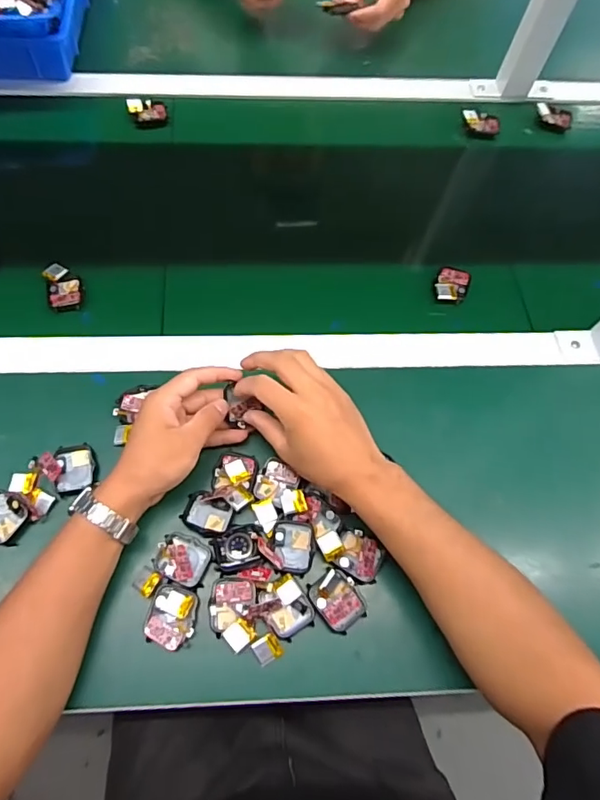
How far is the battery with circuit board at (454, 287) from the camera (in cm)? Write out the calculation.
Opposite edges: (433, 285), (470, 285)
Physical size ≈ 4.2 cm
Size in pixels = 470 − 433 = 37 px
Focal length ≈ 500 px
Distance = focal length × physical size ÷ size in pixels = 500 × 4.2 ÷ 37 = 56.8 cm
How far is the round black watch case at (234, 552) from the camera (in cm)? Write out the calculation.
Opposite edges: (214, 554), (258, 544)
Physical size ≈ 3.9 cm
Size in pixels = √((258 − 214)² + (554 − 544)²) = 45 px
Distance = focal length × physical size ÷ size in pixels = 500 × 3.9 ÷ 45 = 43.3 cm
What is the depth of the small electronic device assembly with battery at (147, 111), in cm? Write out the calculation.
Opposite edges: (127, 113), (168, 113)
Physical size ≈ 5.6 cm
Size in pixels = 168 − 127 = 41 px
Distance = focal length × physical size ÷ size in pixels = 500 × 5.6 ÷ 41 = 68.3 cm
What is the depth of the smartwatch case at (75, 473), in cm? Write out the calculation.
Opposite edges: (75, 445), (75, 495)
Physical size ≈ 4.6 cm
Size in pixels = 495 − 445 = 50 px
Distance = focal length × physical size ÷ size in pixels = 500 × 4.6 ÷ 50 = 46.0 cm
